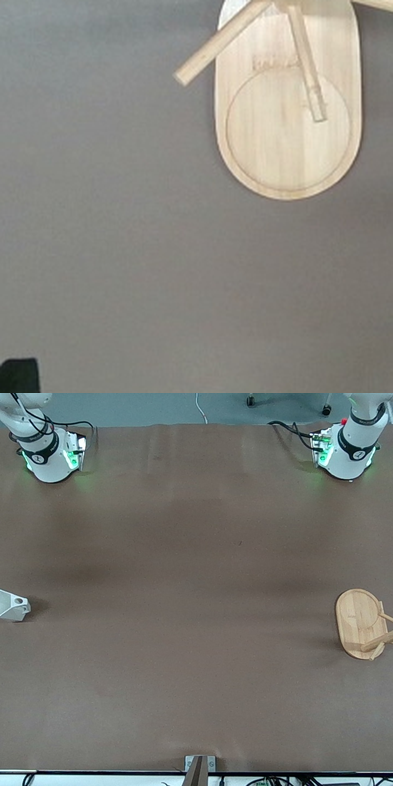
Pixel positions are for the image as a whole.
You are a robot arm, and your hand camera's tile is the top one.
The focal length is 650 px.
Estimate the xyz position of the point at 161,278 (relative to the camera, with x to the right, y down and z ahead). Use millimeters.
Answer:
(-34, 82, 671)

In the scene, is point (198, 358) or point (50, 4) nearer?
point (50, 4)

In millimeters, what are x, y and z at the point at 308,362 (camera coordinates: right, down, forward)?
(117, 171, 672)

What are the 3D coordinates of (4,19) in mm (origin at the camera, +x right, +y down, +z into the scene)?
(-181, -169, 630)

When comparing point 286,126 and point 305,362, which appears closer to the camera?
point 286,126

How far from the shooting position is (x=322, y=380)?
675mm

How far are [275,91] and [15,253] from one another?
12.21 inches

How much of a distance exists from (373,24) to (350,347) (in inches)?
12.80

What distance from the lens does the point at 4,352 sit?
713 mm

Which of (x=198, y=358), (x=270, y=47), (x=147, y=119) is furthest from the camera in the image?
(x=198, y=358)

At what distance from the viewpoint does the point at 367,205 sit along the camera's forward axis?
625 millimetres

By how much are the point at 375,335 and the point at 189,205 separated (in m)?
0.231

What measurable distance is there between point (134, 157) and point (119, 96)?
6.2 cm

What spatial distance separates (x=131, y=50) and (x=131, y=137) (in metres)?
0.084

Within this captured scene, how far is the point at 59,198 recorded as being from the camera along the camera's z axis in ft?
2.181

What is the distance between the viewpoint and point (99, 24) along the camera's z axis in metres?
0.619

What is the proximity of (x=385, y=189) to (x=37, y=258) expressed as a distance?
0.356 meters

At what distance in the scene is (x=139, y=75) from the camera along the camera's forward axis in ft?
2.052

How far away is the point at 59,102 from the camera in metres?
0.642

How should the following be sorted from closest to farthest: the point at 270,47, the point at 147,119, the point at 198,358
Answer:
1. the point at 270,47
2. the point at 147,119
3. the point at 198,358

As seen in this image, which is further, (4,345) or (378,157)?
(4,345)

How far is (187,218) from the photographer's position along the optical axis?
0.652 m

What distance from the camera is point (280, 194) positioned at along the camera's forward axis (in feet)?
2.045
